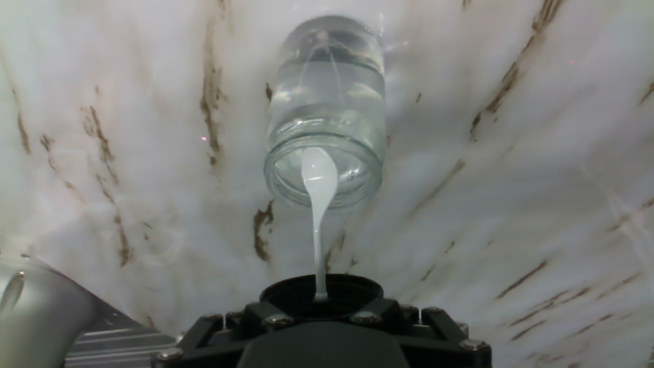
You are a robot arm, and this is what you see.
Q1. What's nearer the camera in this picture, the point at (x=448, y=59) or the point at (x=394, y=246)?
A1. The point at (x=448, y=59).

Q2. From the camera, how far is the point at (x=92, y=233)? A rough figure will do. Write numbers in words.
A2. Forty-six centimetres.

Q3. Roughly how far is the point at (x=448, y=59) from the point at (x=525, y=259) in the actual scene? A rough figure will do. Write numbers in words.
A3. Twenty-six centimetres.

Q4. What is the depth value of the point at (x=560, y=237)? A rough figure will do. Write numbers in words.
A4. Forty-three centimetres.

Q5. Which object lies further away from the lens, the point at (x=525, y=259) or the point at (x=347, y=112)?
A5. The point at (x=525, y=259).

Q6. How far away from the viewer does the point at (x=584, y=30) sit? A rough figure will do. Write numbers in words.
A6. Twenty-seven centimetres.

